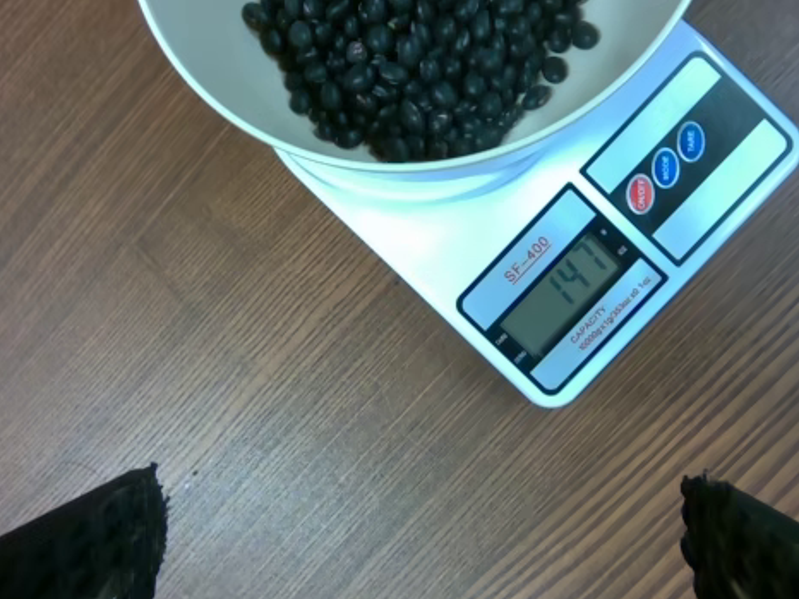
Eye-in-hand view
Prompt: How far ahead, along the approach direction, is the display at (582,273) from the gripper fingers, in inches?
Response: 5.3 inches

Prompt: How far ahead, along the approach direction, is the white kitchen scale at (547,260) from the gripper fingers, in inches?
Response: 5.4 inches

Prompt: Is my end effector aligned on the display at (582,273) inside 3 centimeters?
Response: No

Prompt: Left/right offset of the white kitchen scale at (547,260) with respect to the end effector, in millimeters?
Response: 44 millimeters to the right

